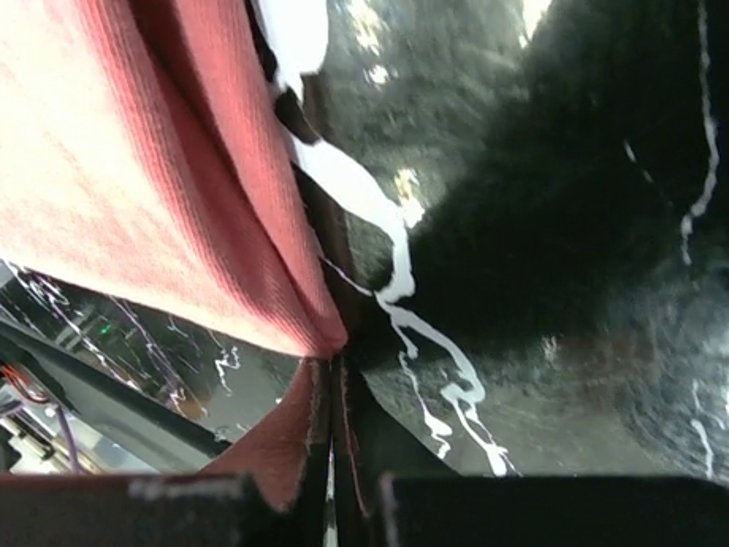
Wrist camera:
Tell me how far into the scene the spot at pixel (64, 252) sits, measured from the camera. Answer in a sentence.
From the look of it, the spot at pixel (64, 252) is 15 cm from the camera.
depth of the spot at pixel (271, 121)
Answer in a sentence.
The camera depth at the spot at pixel (271, 121) is 10 cm.
am i right that the spot at pixel (233, 105) is further from camera than the spot at pixel (446, 317)
Return a boolean.
false
What depth would a depth sensor at the camera report for the spot at pixel (282, 211)? Answer in a sentence.
The depth of the spot at pixel (282, 211) is 11 cm.
In this picture, how far from the camera is the spot at pixel (133, 78)? Answer in a sentence.
The spot at pixel (133, 78) appears at a camera distance of 9 cm.
